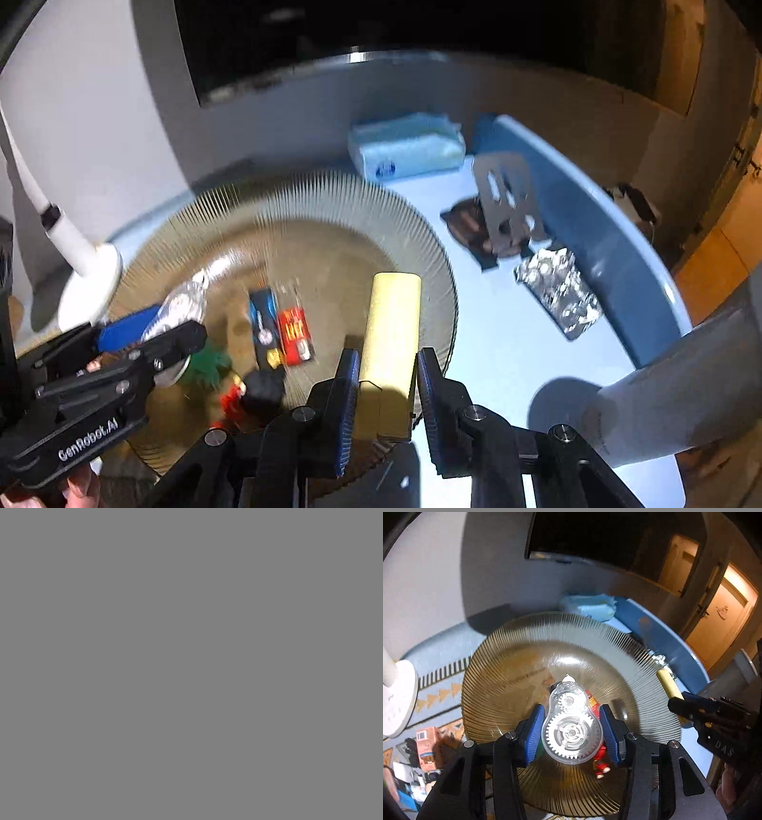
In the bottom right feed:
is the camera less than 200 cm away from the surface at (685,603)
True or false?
True.

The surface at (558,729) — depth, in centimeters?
12 cm.

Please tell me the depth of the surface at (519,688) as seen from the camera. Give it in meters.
0.19 m.

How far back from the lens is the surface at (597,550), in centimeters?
18 cm.

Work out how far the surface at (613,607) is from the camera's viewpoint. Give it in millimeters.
368 mm.

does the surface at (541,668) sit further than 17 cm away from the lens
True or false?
True.

